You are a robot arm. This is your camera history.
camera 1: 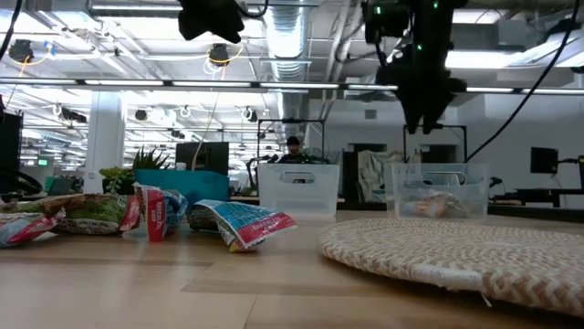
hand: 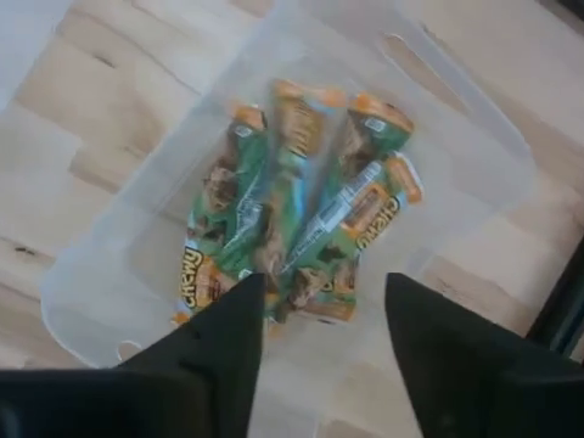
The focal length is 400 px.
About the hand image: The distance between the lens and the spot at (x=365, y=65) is 248 mm.
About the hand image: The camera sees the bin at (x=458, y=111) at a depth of 261 mm.
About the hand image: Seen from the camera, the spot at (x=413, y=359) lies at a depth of 88 mm.
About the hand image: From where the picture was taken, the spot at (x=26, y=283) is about 231 mm away.
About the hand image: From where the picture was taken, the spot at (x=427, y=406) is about 81 mm away.
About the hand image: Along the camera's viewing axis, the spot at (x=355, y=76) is 247 mm out.
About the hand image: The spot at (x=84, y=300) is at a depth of 237 mm.
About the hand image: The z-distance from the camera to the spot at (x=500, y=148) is 268 mm.
